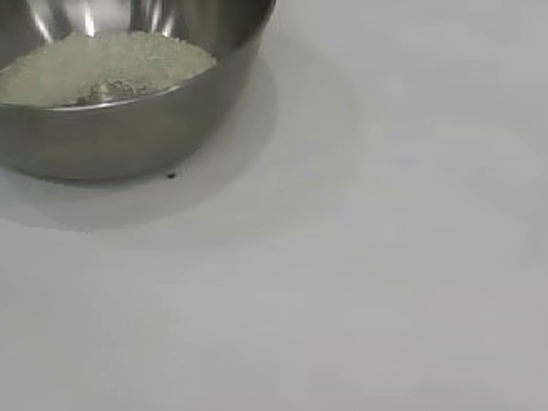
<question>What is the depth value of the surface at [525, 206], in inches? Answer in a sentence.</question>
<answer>The surface at [525, 206] sits 18.3 inches from the camera.</answer>
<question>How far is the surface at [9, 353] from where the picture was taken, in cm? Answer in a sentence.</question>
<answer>Seen from the camera, the surface at [9, 353] lies at a depth of 39.8 centimetres.</answer>
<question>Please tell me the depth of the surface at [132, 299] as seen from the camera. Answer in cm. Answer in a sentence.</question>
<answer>Seen from the camera, the surface at [132, 299] lies at a depth of 42.0 centimetres.</answer>
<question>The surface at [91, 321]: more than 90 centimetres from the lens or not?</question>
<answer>No.</answer>
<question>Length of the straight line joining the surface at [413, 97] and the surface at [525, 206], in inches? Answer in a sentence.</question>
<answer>From the surface at [413, 97] to the surface at [525, 206] it is 4.2 inches.</answer>
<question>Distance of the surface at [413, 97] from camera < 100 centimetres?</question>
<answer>Yes.</answer>
